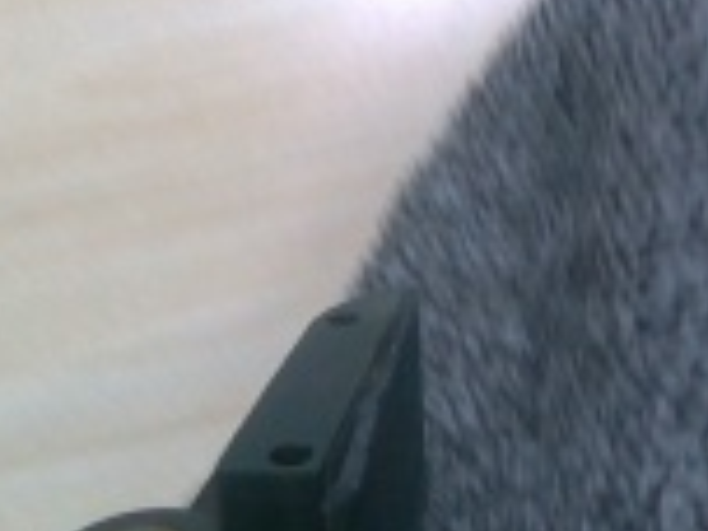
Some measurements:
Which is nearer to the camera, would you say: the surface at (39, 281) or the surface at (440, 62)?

Of the surface at (39, 281) and the surface at (440, 62), the lower depth value goes to the surface at (39, 281).

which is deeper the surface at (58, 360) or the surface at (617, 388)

Looking at the surface at (58, 360) and the surface at (617, 388), the one further back is the surface at (58, 360).

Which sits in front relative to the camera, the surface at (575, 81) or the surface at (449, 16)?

In this photo, of the surface at (575, 81) and the surface at (449, 16), the one closer to the camera is the surface at (575, 81).

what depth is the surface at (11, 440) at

The estimated depth of the surface at (11, 440) from the camera is 14.1 cm.

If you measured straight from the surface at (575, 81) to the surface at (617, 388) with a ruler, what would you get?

The direct distance between the surface at (575, 81) and the surface at (617, 388) works out to 5.2 cm.

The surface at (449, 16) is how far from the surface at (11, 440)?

The real-world distance between the surface at (11, 440) and the surface at (449, 16) is approximately 10.1 cm.

